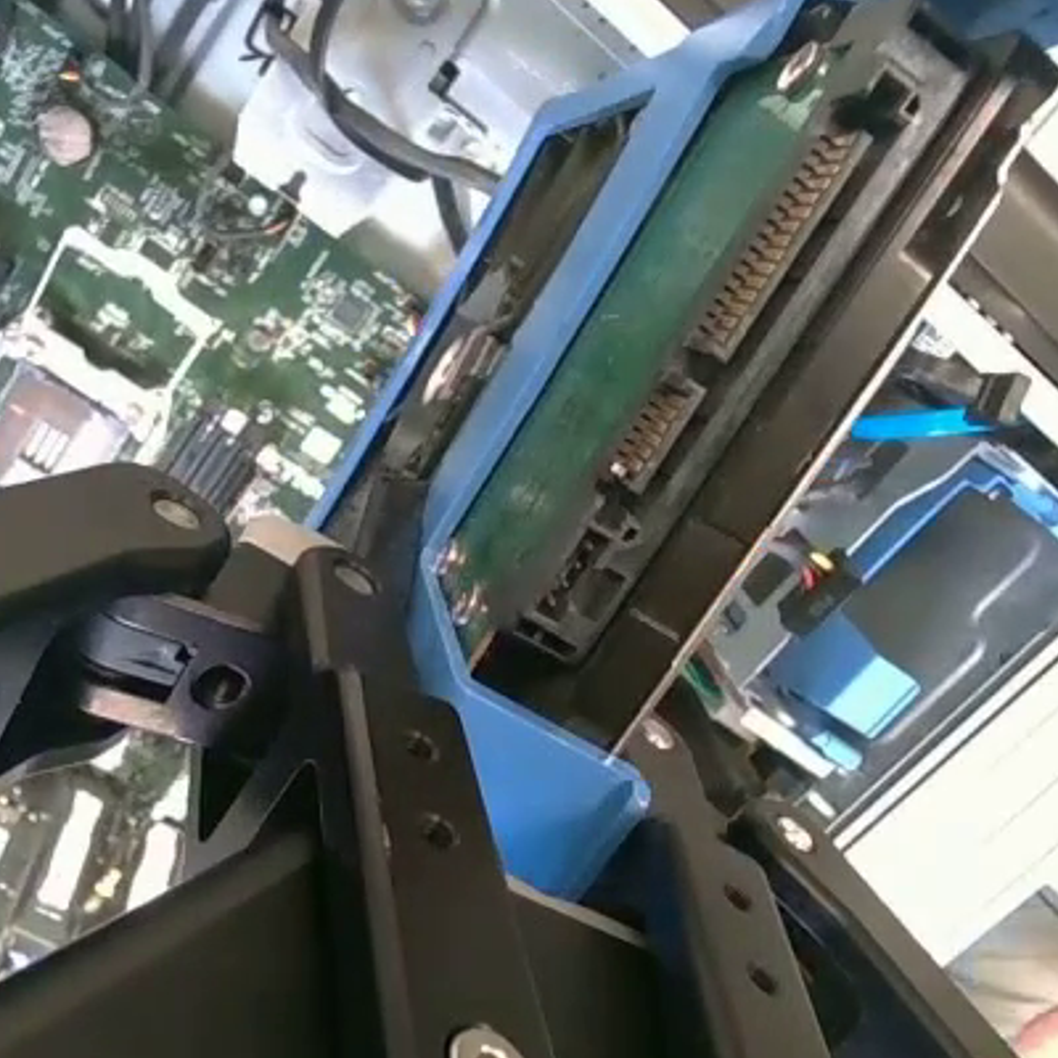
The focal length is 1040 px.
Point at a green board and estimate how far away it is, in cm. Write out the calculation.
Location: (525, 511)
Endpoints: (461, 623), (784, 95)
Size in the image = sqrt((784 - 461)**2 + (623 - 95)**2) = 619 px
Actual size ~ 6.6 cm
Distance from the camera = focal length * actual size / size in the image = 1040 * 6.6 / 619 = 11.1 cm
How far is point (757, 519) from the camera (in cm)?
10.7
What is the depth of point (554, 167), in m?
0.172
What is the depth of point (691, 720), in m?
0.131
